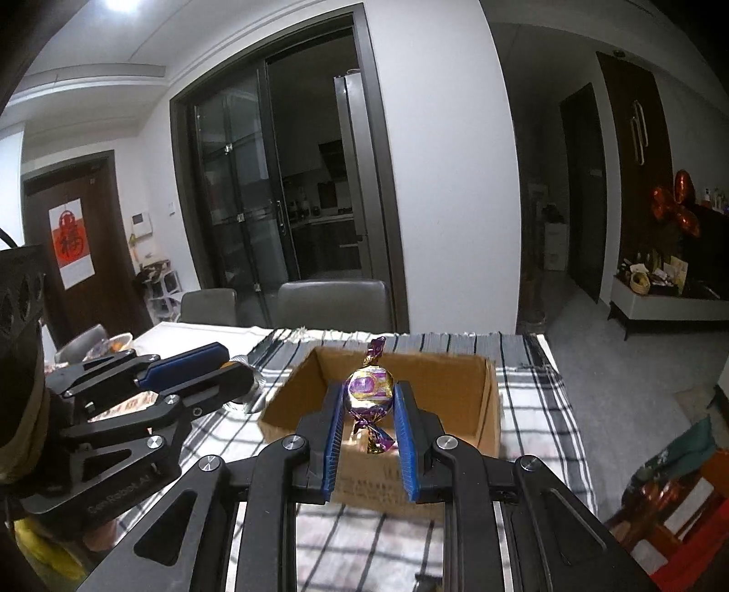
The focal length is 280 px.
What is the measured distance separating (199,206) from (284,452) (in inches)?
88.04

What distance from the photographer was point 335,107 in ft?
9.356

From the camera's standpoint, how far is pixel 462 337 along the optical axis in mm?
623

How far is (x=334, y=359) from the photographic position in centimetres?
36.8

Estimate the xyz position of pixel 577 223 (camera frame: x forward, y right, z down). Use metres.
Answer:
(2.349, 2.290, -0.995)

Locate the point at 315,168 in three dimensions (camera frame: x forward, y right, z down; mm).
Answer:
(3348, -705, -1941)

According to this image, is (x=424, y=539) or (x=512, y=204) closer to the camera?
(x=424, y=539)

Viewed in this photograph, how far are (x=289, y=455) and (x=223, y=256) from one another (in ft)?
6.979

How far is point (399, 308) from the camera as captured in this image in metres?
1.535

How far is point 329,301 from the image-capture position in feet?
2.581

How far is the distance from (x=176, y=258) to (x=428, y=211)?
193.6cm

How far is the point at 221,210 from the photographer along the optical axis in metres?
1.690

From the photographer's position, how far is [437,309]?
4.810 feet

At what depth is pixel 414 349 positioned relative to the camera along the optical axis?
24.37 inches

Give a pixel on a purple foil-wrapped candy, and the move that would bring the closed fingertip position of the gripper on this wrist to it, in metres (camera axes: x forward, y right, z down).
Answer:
(368,386), offset (-0.011, -0.001, -0.005)

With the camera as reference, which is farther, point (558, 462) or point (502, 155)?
point (502, 155)

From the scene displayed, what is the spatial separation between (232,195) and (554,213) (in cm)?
335.9

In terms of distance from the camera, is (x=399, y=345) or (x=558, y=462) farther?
(x=399, y=345)
